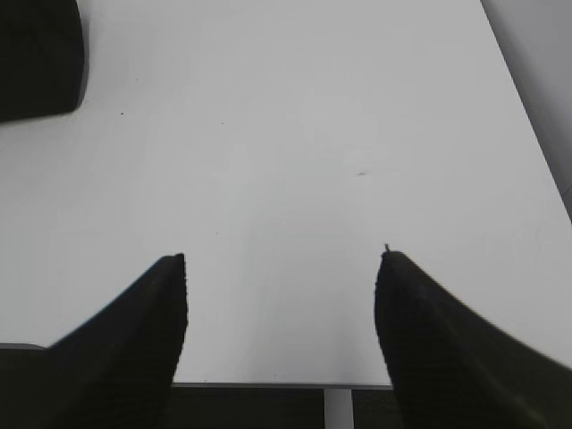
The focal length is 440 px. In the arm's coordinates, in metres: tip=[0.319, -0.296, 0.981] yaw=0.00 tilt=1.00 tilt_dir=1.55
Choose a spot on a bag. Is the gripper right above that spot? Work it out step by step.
Bag: pixel (36, 54)
Spot straight below the gripper: (273, 399)
Gap right in the image ≈ -0.201 m
Gap up in the image ≈ 0.268 m
Image right, in the arm's axes = (cos(yaw), sin(yaw)) = (cos(0.00), sin(0.00)) = (1.000, 0.000)
Image up, in the arm's axes = (-sin(yaw), cos(yaw)) = (0.000, 1.000)
Move = gap right · image right + gap up · image up = -0.201 · (1.000, 0.000) + 0.268 · (0.000, 1.000) = (-0.201, 0.268) m
Target = tip + move = (0.319, -0.296) + (-0.201, 0.268) = (0.118, -0.028) m
Distance to move = √((-0.201)² + 0.268²) = 0.335 m
Lined up (within 0.02 m)? 0.335 ≥ 0.02, so no
